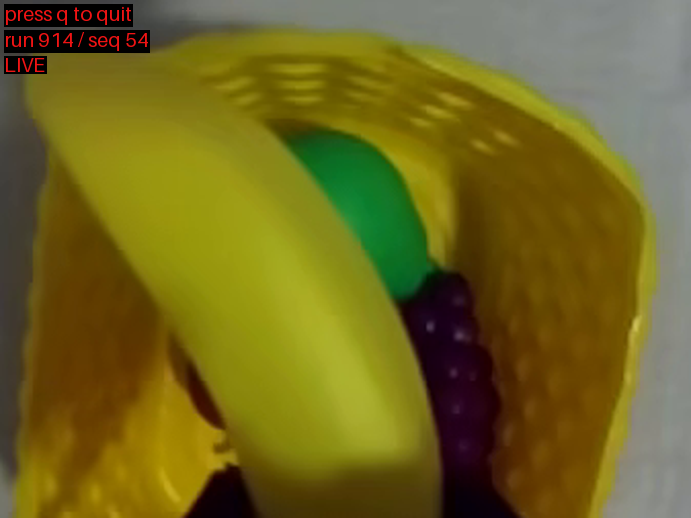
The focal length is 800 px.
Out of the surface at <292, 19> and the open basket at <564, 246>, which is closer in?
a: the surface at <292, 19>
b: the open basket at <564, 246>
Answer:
b
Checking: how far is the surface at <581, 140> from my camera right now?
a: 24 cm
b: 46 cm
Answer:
a
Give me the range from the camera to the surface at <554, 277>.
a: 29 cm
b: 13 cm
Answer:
a
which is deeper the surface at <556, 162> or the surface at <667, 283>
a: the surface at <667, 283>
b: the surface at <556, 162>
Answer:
a
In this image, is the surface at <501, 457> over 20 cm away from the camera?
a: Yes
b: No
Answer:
a
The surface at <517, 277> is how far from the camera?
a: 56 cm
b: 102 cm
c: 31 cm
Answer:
c
